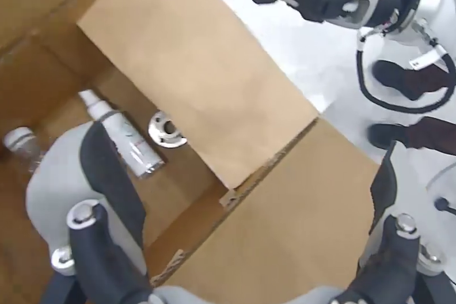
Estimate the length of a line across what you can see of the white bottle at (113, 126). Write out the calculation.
Actual size ~ 14.0 cm
Edges: (83, 90), (153, 172)
Size in pixels = sqrt((153 - 83)**2 + (172 - 90)**2) = 108 px
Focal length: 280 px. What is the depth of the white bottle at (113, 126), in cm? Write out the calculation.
Distance = focal length * actual size / size in pixels = 280 * 14.0 / 108 = 36.3 cm
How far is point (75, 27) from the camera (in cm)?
26.3
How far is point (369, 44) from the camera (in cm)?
49.3
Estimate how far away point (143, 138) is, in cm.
36.8
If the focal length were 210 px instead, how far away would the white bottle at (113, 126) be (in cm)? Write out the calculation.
Distance = focal length * actual size / size in pixels = 210 * 14.0 / 108 = 27.2 cm
